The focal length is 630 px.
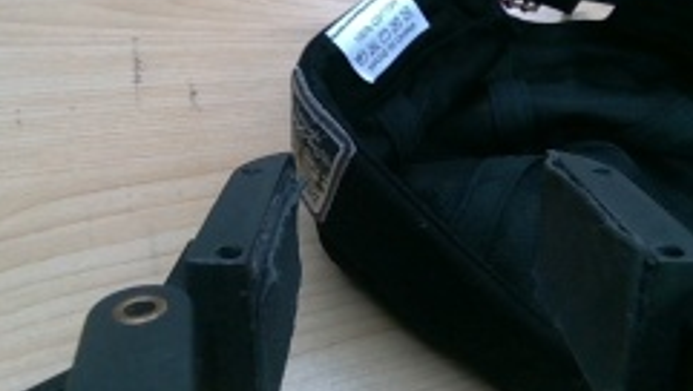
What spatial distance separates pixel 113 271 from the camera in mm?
196

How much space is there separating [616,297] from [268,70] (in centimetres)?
20.8

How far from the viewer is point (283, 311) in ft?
0.289

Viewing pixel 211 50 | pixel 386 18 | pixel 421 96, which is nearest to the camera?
pixel 386 18

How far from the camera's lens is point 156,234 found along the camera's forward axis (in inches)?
8.14

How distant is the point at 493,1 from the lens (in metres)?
0.215

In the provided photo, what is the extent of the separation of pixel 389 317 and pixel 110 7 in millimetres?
187

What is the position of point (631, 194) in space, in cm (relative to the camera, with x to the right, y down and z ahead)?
(4.0, 0.0, 8.7)

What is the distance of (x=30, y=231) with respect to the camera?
201mm

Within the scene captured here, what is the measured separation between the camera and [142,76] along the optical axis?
0.251m

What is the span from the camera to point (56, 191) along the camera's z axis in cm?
21.2

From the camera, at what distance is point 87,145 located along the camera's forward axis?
0.741 feet

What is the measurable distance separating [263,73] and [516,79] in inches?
4.07

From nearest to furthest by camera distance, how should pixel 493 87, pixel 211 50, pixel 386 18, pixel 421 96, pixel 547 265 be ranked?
pixel 547 265 → pixel 386 18 → pixel 421 96 → pixel 493 87 → pixel 211 50

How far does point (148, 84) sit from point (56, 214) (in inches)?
2.66

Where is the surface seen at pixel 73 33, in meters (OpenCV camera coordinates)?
(-0.116, -0.069, 0.262)

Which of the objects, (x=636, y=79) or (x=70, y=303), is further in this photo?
(x=636, y=79)

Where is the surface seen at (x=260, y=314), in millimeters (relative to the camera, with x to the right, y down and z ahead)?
(-11, 14, 77)

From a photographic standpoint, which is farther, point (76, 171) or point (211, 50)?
point (211, 50)

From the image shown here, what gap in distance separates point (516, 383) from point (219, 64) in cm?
17.2

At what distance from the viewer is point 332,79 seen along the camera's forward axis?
0.172m

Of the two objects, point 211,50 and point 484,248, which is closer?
point 484,248

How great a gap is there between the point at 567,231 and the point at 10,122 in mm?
208
